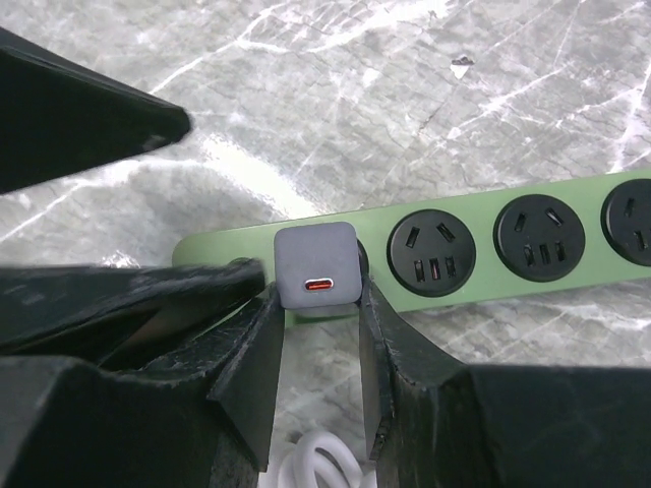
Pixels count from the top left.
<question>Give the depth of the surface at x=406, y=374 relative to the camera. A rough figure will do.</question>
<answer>0.03 m.</answer>
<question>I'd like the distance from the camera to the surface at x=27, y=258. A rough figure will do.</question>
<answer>0.21 m.</answer>
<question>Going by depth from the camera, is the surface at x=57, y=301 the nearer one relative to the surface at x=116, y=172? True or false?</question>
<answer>True.</answer>
